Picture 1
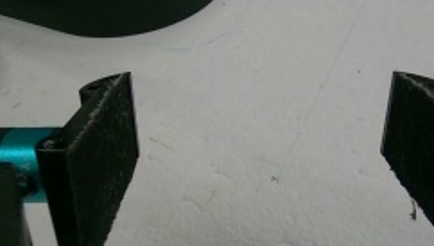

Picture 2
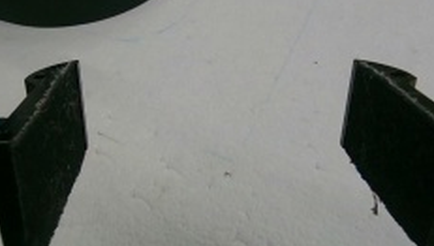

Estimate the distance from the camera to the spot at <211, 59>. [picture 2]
About 226 mm.
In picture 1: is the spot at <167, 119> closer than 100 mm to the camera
No.
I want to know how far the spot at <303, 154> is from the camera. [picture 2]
About 184 mm.
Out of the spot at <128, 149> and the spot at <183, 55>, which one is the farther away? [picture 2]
The spot at <183, 55>.
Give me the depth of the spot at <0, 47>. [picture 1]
About 257 mm.
